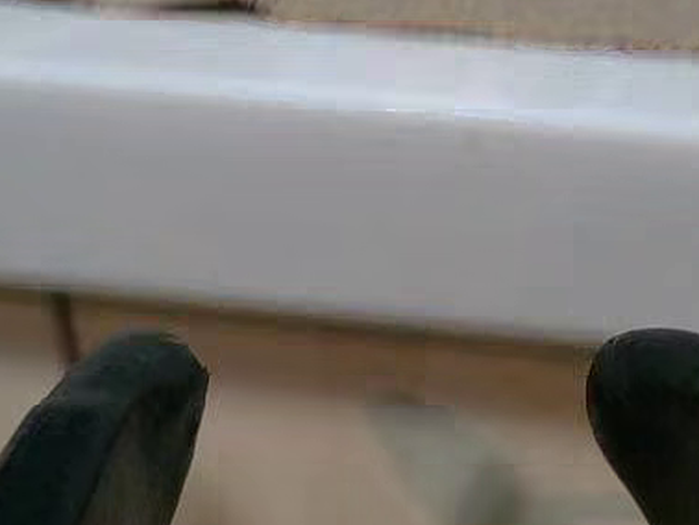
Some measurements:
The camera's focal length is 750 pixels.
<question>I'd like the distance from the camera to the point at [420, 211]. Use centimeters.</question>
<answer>10.9</answer>
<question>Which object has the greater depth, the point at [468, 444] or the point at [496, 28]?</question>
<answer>point at [468, 444]</answer>
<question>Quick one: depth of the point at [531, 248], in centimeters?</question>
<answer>11.0</answer>
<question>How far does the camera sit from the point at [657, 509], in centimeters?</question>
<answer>8.9</answer>
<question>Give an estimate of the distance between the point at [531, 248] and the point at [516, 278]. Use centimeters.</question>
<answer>0.5</answer>
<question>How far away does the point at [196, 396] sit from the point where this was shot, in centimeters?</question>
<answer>10.4</answer>
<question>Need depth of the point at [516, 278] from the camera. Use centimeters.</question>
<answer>11.3</answer>
